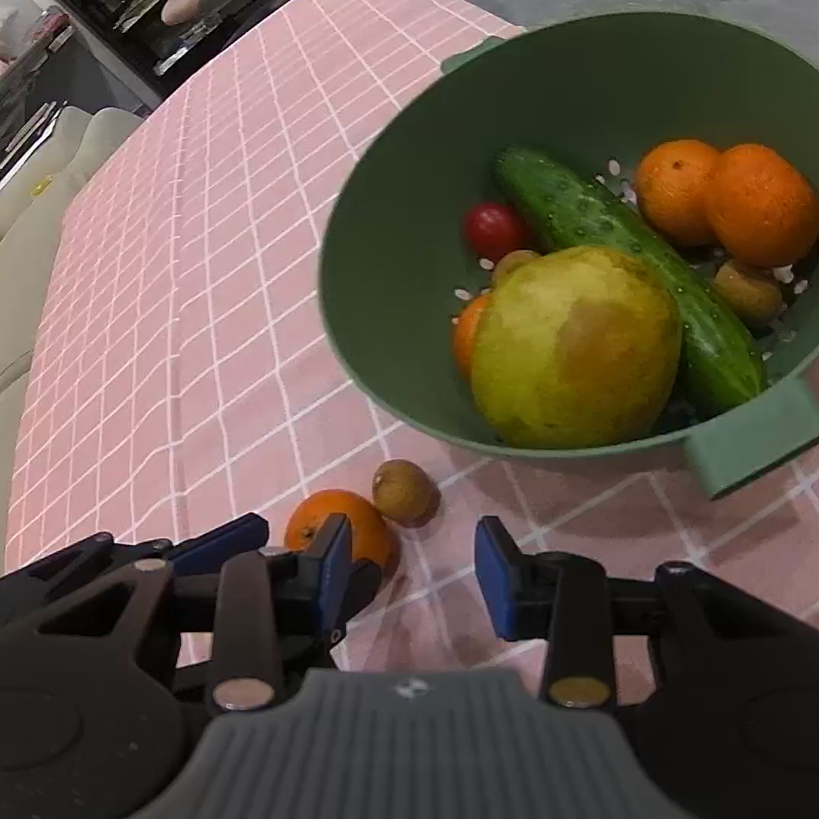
In the image, is the bowl near (346, 262) up or down from the brown fruit near (404, 491)?
=> Up.
The handle doesn't move. Which way, right or left, does the bowl near (346, 262) need to travel in the image to reach it?
=> Right.
Which side is the bowl near (346, 262) on compared to the cloth near (193, 262) in the image, right or left?
=> Right.
